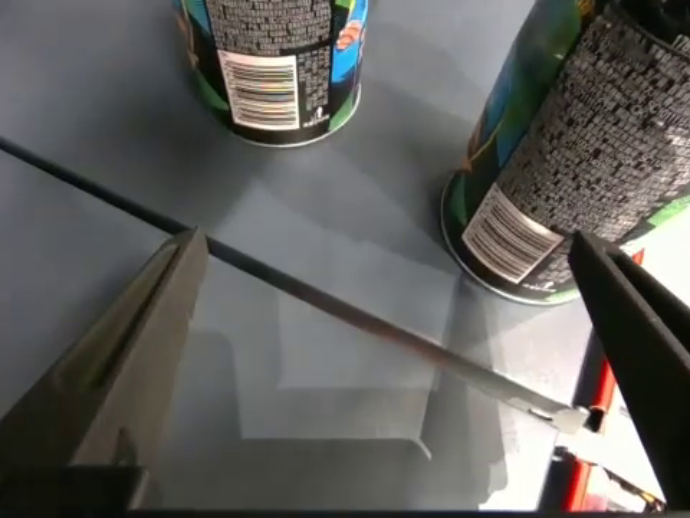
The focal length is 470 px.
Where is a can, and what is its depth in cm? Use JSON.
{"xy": [275, 49], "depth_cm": 14.7}
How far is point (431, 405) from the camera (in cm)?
15.5
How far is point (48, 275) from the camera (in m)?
0.17
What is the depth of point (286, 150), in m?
0.19
